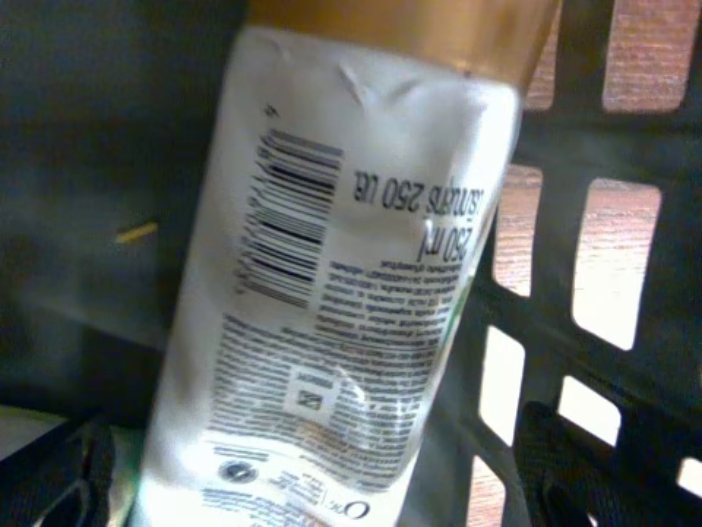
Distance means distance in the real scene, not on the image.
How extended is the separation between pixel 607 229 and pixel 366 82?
0.071m

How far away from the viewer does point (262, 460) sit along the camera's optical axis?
0.087 meters

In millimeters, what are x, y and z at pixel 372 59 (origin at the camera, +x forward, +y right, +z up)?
(66, 3, 28)

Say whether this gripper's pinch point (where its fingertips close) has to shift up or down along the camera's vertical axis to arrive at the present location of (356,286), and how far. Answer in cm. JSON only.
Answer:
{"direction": "up", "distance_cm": 3.0}

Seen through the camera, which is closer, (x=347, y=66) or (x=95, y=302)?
(x=347, y=66)

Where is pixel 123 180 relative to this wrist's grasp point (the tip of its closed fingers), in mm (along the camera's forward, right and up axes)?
(2, -40, 51)

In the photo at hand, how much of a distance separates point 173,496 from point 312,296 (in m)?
0.053

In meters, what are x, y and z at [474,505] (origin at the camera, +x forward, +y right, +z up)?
(0.128, 0.033, -0.064)

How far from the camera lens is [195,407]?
85mm

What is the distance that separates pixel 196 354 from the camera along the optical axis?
83 mm

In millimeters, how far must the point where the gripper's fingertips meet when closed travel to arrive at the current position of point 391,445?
17

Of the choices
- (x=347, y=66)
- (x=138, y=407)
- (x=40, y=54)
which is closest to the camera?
(x=347, y=66)

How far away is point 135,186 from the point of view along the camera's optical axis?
98 millimetres

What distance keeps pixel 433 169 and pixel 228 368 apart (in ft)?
0.156

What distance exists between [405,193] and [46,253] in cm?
7.9

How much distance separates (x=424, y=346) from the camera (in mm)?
82

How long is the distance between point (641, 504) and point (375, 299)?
0.045 metres

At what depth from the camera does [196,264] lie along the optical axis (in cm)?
8.1

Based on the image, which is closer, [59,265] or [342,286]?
[342,286]

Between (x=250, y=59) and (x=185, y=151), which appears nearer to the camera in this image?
(x=250, y=59)

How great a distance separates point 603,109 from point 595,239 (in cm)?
2.8

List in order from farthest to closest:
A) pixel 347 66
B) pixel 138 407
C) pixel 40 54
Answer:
pixel 138 407 > pixel 40 54 > pixel 347 66

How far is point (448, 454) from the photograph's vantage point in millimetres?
129

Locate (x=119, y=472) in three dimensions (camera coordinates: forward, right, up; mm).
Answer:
(103, -52, -47)

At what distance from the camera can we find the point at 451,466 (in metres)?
0.129

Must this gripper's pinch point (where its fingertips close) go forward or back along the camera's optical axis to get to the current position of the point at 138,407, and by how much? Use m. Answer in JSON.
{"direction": "forward", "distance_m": 0.020}

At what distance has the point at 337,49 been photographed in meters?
0.066
